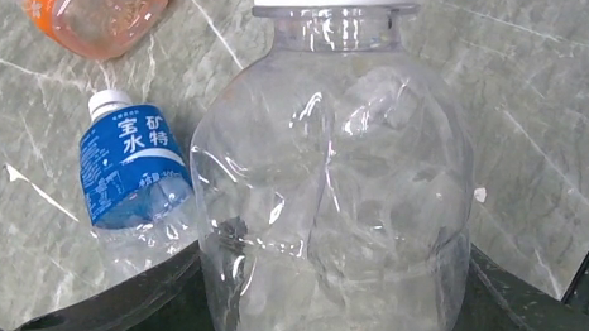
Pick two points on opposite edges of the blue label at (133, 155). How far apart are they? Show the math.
Actual size ≈ 7.0 cm
Endpoints: (81, 179), (173, 138)
Size in the image = √((173 - 81)² + (179 - 138)²) = 101 px
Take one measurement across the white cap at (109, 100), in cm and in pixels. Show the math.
Actual size ≈ 2.8 cm
Endpoints: (89, 110), (125, 93)
Size in the image = √((125 - 89)² + (110 - 93)²) = 40 px
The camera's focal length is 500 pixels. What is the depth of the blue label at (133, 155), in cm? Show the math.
Depth = focal length × actual size / size in the image = 500 × 7.0 / 101 = 34.7 cm
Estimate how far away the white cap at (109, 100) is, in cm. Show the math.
Depth = focal length × actual size / size in the image = 500 × 2.8 / 40 = 35.0 cm
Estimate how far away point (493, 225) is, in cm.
31.0
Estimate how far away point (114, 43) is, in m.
0.398
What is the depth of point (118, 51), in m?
0.406
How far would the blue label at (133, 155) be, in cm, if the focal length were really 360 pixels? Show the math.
Depth = focal length × actual size / size in the image = 360 × 7.0 / 101 = 25.0 cm
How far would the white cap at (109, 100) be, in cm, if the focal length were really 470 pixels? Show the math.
Depth = focal length × actual size / size in the image = 470 × 2.8 / 40 = 32.9 cm
